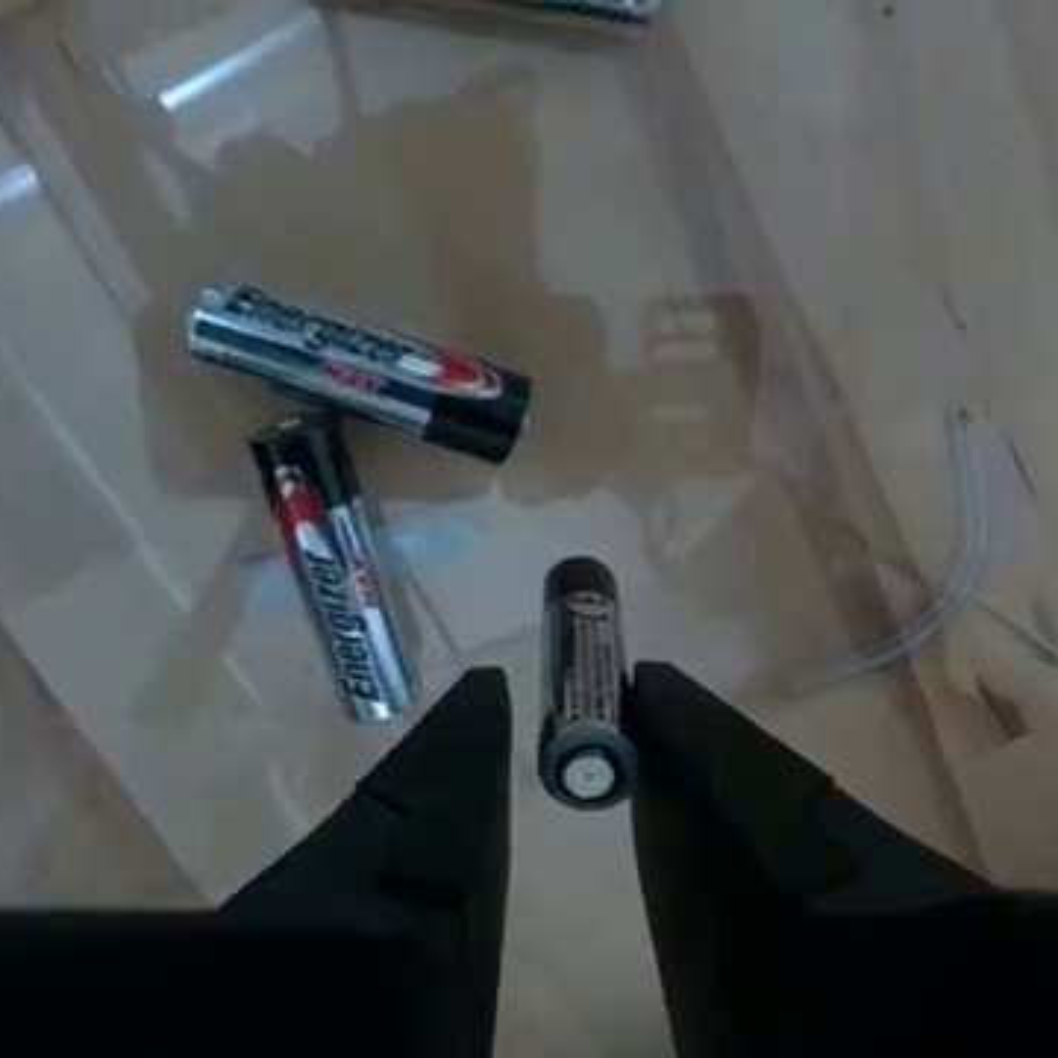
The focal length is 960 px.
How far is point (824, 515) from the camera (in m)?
0.158
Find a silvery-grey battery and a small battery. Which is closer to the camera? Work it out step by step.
Silvery-grey battery: pixel (589, 762), depth ≈ 9.0 cm
Small battery: pixel (354, 368), depth ≈ 13.4 cm
Depths: 9.0 < 13.4
Closer to the camera: silvery-grey battery
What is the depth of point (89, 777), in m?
0.169
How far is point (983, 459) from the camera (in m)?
0.156
